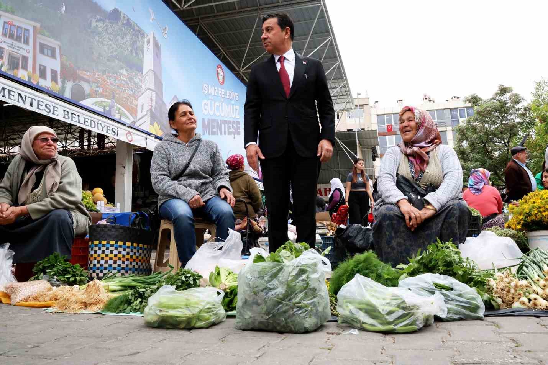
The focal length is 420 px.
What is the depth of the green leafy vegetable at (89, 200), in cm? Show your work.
Endpoints: (84, 190), (92, 211)
Real size: about 33.2 cm
Size in the image = sqrt((92 - 84)^2 + (211 - 190)^2) = 22 px
Depth = focal length * real size / size in the image = 420 * 33.2 / 22 = 633.8 cm
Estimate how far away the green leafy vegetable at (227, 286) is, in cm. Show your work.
Endpoints: (226, 268), (226, 311)
Real size: about 30.2 cm
Size in the image = 311 - 268 = 43 px
Depth = focal length * real size / size in the image = 420 * 30.2 / 43 = 295.0 cm
